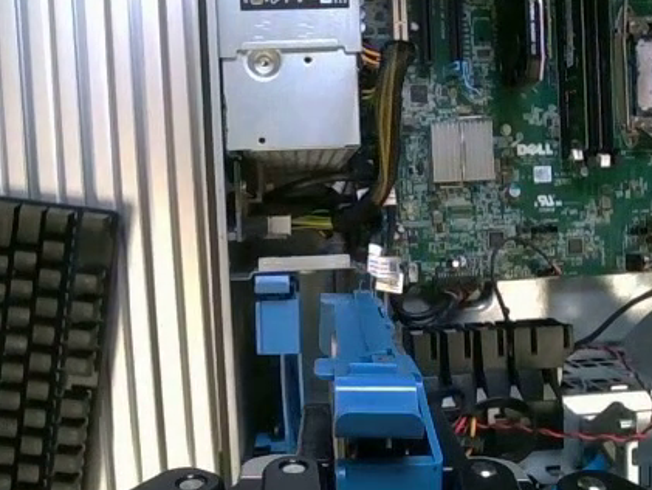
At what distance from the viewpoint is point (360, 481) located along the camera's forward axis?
0.113m

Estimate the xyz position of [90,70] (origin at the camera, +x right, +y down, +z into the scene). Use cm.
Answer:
(-17.3, -12.8, 44.5)

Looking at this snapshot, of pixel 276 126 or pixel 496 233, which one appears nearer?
pixel 276 126

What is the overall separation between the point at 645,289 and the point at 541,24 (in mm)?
223

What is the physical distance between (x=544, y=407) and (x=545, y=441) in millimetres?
20

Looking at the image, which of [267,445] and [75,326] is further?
[75,326]

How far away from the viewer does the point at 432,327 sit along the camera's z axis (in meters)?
0.383

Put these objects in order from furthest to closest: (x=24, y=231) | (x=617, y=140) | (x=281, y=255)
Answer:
(x=617, y=140) → (x=24, y=231) → (x=281, y=255)

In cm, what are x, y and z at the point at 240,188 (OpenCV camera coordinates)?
(-4.3, -2.9, 31.1)

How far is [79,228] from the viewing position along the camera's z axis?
1.378ft

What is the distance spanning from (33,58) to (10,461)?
11.30 inches

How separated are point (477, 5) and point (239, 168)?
23.8 cm

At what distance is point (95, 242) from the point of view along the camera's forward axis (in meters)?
0.423

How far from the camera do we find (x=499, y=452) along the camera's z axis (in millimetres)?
354

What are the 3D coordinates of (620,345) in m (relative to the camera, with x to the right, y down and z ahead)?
(0.223, 0.076, 0.460)

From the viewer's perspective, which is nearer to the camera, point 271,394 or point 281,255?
point 271,394

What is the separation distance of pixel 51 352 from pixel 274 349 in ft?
0.671

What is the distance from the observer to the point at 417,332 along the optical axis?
37.2cm

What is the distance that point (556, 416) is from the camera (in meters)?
0.364

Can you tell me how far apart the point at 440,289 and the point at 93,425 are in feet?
0.879

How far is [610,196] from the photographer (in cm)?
44.4

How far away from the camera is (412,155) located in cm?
43.6

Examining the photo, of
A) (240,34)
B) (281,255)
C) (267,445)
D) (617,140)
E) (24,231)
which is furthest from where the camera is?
(617,140)
